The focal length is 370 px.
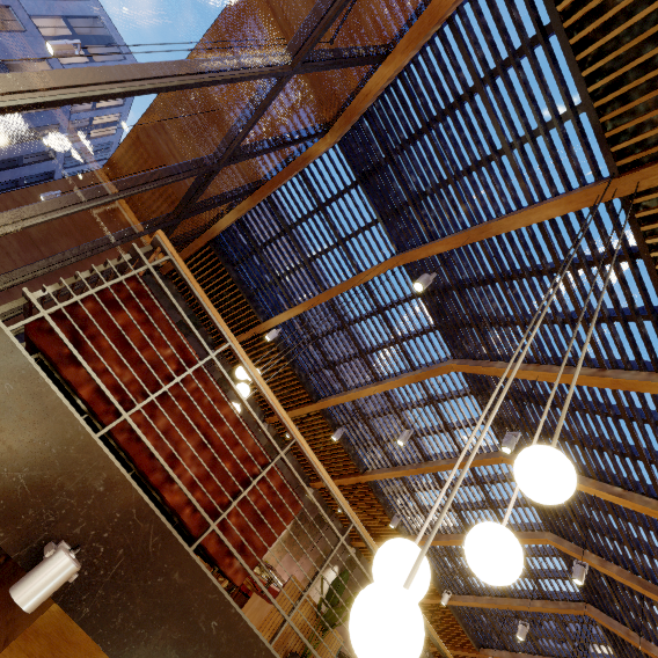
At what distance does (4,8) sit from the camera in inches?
1116

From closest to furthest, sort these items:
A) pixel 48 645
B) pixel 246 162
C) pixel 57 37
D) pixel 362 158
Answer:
pixel 48 645 → pixel 362 158 → pixel 246 162 → pixel 57 37

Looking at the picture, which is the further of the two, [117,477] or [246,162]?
[246,162]

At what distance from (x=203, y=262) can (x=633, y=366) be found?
955cm

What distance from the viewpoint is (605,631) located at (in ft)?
33.1

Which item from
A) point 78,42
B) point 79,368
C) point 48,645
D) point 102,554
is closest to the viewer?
point 102,554

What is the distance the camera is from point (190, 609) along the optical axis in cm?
251

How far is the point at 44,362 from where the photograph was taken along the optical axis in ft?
8.13

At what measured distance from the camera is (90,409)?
2.51 metres

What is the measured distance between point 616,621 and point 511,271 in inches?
394

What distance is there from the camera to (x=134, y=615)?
2328 millimetres

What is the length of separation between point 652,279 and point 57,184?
40.0ft

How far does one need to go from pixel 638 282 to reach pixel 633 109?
6.31 ft

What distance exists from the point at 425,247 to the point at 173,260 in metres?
4.86

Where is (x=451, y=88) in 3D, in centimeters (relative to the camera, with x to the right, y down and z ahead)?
(162, -318, 477)

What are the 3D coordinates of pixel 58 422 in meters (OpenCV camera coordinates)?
(-1.59, 0.55, 2.27)

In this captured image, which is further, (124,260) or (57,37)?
(57,37)

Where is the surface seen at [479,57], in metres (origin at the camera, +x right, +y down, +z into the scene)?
(1.80, -3.24, 4.28)

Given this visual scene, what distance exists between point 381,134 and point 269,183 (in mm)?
2828

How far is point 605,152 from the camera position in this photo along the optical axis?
3.72 m

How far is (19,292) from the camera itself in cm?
870

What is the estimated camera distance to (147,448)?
2.64 m

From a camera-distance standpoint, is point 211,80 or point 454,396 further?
point 454,396
